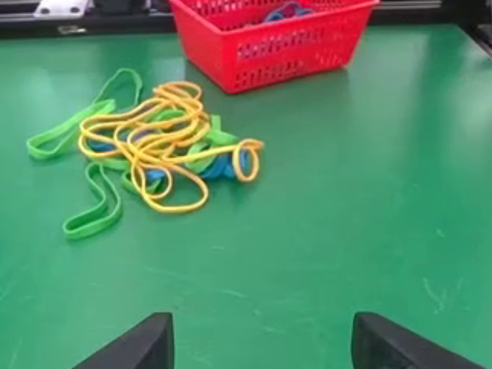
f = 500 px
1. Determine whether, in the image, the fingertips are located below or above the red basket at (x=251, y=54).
below
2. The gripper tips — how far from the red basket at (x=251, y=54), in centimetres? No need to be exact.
33 centimetres
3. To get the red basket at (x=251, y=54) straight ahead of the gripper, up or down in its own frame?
up
